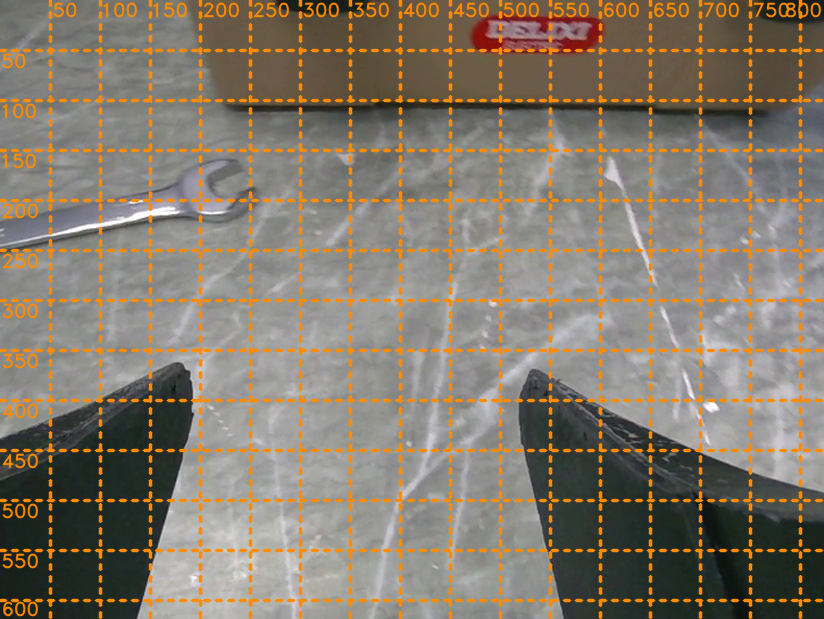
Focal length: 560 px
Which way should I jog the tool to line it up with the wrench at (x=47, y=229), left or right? Easy: left.
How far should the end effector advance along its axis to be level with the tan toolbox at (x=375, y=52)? 25.4 centimeters or so.
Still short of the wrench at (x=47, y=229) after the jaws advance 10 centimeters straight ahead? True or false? true
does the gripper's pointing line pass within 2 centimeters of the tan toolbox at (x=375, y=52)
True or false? false
